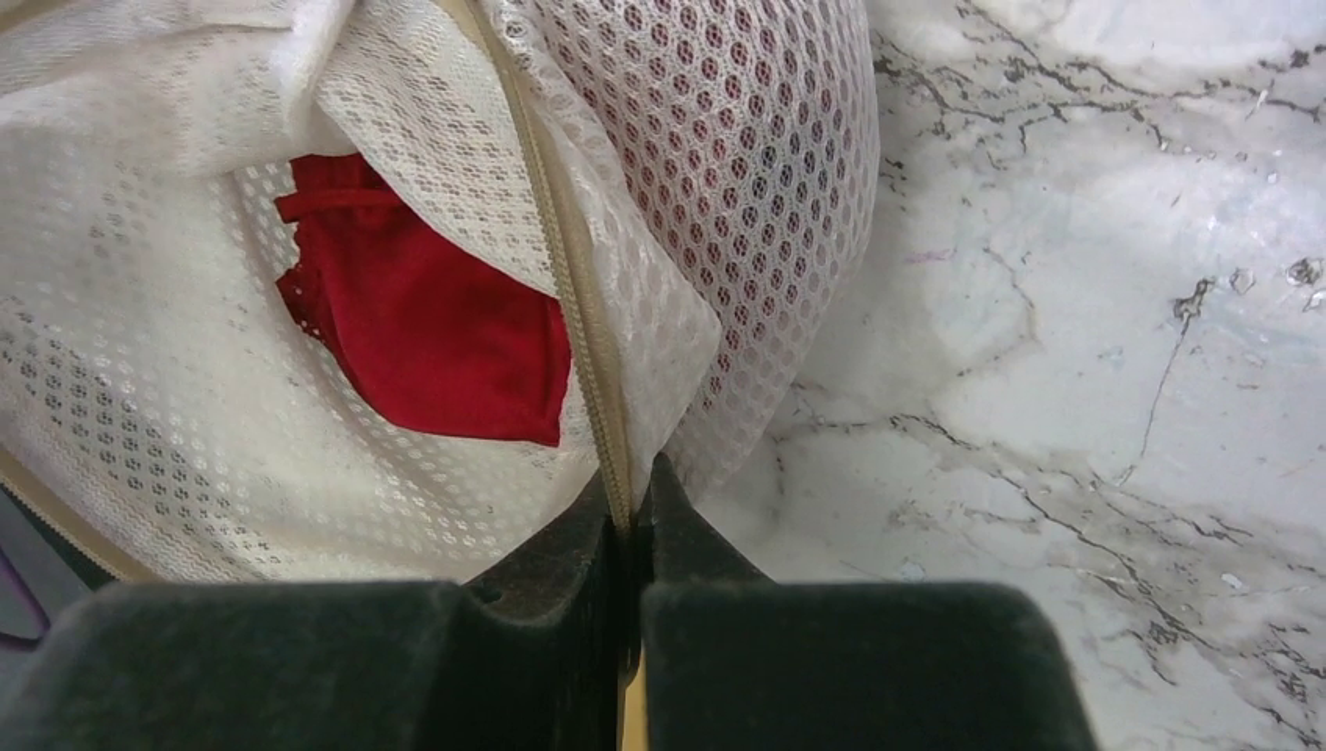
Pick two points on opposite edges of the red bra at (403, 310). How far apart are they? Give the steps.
Physical span ≈ 9.3 cm
Edges: (296, 231), (559, 425)
Span in the image = √((559 - 296)² + (425 - 231)²) = 327 px
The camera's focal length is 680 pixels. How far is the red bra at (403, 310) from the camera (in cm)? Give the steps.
Distance from the camera = focal length · physical span / span in the image = 680 · 9.3 / 327 = 19.3 cm
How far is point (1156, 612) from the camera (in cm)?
14.5
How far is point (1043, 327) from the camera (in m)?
0.143
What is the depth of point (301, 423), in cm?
20.0
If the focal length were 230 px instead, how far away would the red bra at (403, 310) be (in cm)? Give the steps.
Distance from the camera = focal length · physical span / span in the image = 230 · 9.3 / 327 = 6.5 cm
